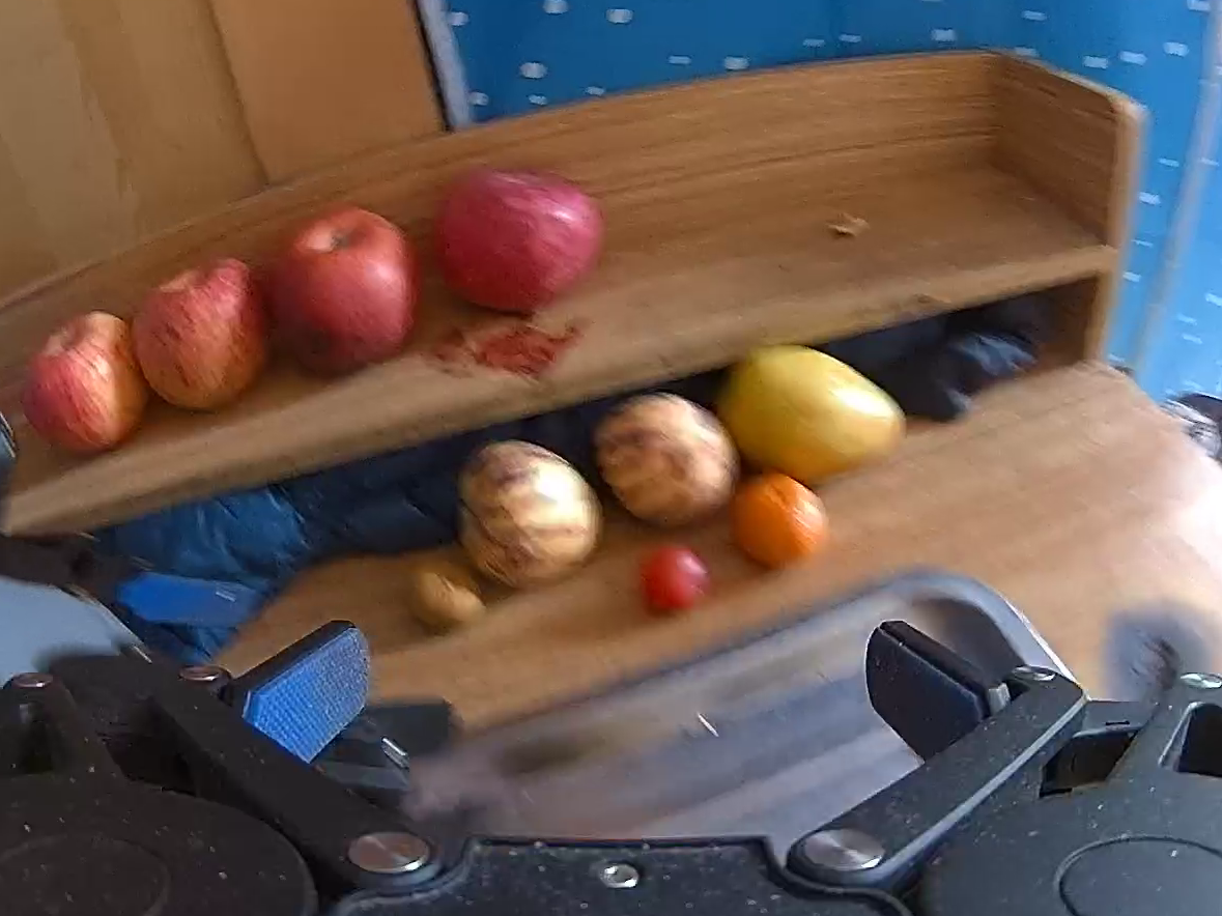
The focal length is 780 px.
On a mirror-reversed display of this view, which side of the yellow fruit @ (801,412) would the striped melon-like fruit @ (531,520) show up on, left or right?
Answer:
right
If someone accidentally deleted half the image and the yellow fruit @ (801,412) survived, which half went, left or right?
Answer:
left
